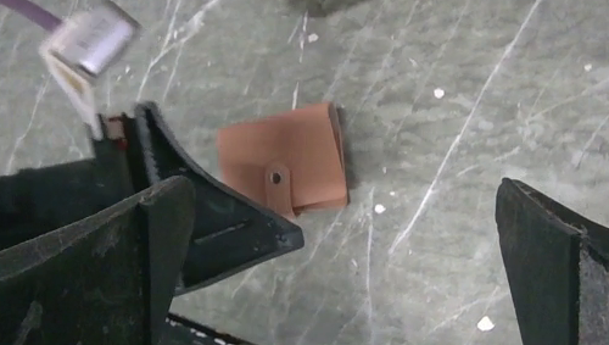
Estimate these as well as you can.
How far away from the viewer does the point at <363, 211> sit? ~0.40 m
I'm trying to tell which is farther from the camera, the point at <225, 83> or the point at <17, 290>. the point at <225, 83>
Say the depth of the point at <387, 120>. ~0.38 m
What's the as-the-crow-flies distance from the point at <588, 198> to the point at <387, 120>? ~0.15 m
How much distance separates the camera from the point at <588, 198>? ~0.32 m
